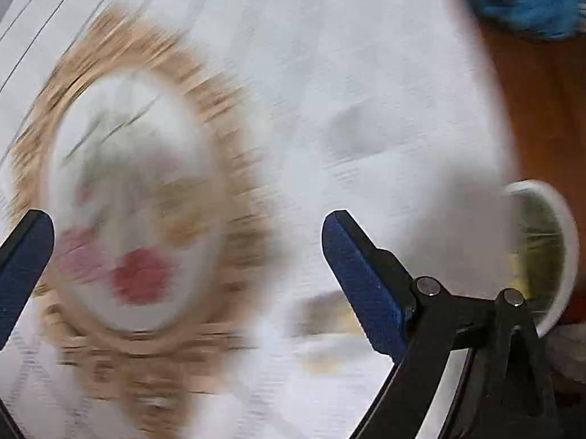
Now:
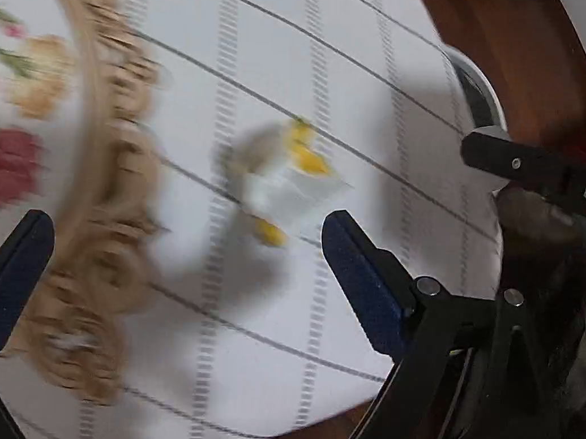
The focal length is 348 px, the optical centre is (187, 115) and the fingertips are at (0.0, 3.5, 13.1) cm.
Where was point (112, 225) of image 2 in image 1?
[210, 335]
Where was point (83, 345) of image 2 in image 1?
[163, 406]
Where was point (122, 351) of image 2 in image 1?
[188, 416]
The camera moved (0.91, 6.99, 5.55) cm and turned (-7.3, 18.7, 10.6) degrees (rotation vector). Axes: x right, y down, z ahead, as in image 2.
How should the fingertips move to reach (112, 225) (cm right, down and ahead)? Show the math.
Same point in image 1: (210, 335)
Lens distortion: too large to triangulate
Depth by eye ≈ 16.0 cm
Right of the camera ≈ -3.6 cm
Down from the camera ≈ 5.3 cm
Offset = (right, down, depth) - fingertips = (-3.6, 5.3, 16.0) - (0.0, 3.5, 13.1) = (-3.6, 1.8, 2.9) cm
Would closing now pinch that exact spot? no
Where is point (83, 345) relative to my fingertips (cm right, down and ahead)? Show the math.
Same point in image 1: (163, 406)
Lens distortion: too large to triangulate
Depth by eye ≈ 13.8 cm
Right of the camera ≈ -5.1 cm
Down from the camera ≈ 11.3 cm
Offset = (right, down, depth) - fingertips = (-5.1, 11.3, 13.8) - (0.0, 3.5, 13.1) = (-5.1, 7.8, 0.7) cm
Would closing now pinch that exact spot? no
